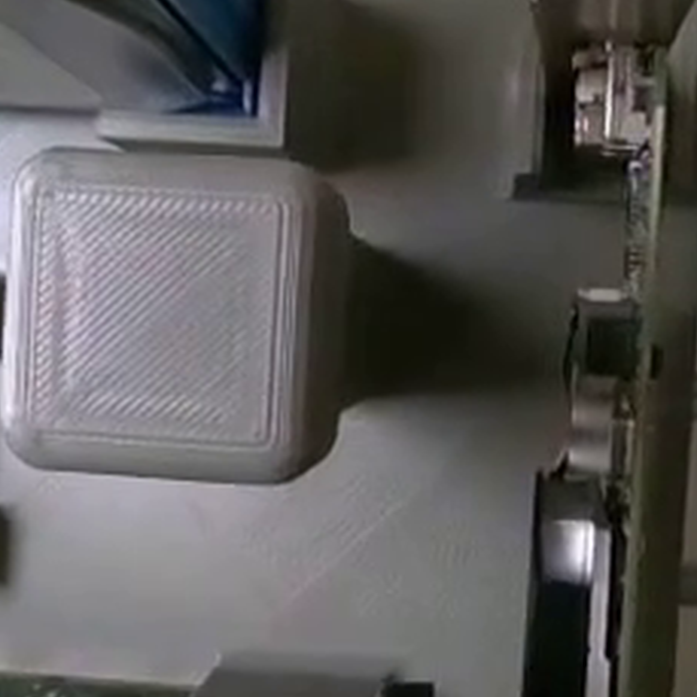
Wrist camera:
- If the robot picked up the gpu, would it need to carry it left or right to reach the grey block seen at [178, 318]?
= left
- Depth relative to the camera, the grey block seen at [178, 318] vs the gpu: closer or farther?
= closer
- Given that the grey fixture won't move, must the grey block seen at [178, 318] go left or right to reach it?
= right
- Is the grey block seen at [178, 318] less than 10 millimetres wide?
= No.
- If someone dragged the grey block seen at [178, 318] to the grey fixture, would that drag bring the object closer to the camera or farther from it?
= farther
- Which way does the gpu have to go in the picture to reach the grey block seen at [178, 318]? Up or down?
= up
